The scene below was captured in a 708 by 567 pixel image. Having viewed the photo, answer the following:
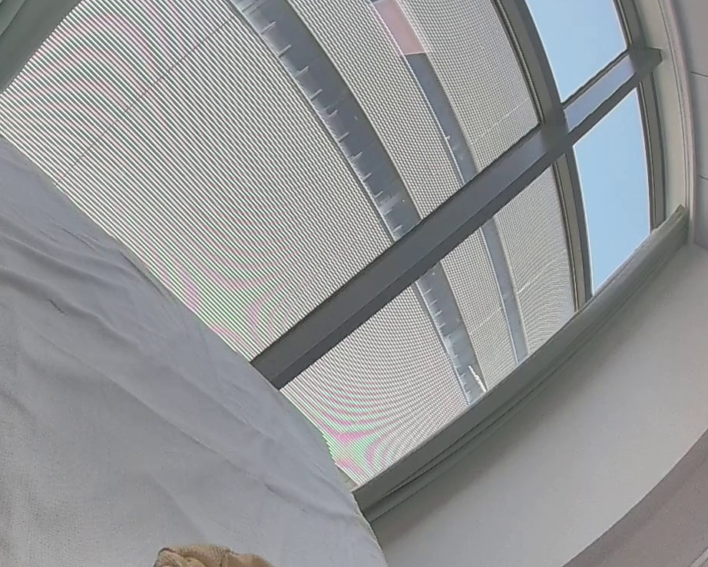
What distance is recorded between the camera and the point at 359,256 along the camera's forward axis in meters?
1.606

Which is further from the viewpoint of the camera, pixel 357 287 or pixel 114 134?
pixel 357 287

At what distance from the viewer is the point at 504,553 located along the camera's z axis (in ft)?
5.420

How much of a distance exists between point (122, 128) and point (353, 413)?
56.41 inches

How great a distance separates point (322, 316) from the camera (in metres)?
1.565

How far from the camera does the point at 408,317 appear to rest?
5.552 ft

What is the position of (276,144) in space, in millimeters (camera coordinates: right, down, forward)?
(-219, -442, 1252)

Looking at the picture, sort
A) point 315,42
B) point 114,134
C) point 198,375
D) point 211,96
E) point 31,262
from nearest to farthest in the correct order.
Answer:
point 31,262 < point 198,375 < point 114,134 < point 211,96 < point 315,42

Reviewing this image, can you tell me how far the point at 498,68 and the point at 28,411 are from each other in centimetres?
188.3

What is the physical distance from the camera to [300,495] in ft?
2.599

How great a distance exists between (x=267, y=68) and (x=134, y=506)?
1.207 metres

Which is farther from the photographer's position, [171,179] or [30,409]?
[171,179]

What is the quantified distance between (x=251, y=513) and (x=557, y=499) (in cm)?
181.3

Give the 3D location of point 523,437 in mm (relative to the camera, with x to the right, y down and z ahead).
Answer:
(918, 735, 2017)

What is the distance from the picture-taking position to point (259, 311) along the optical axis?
1.467m

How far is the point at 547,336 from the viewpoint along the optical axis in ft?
7.510

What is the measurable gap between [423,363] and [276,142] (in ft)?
3.696

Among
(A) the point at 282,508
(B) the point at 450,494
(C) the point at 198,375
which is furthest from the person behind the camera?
(B) the point at 450,494

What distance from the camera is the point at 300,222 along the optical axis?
1.409 meters

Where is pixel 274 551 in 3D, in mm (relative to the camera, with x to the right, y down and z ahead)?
(-93, 386, 492)

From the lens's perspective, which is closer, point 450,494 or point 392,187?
point 392,187

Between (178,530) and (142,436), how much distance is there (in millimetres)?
131

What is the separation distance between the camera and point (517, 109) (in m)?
1.736
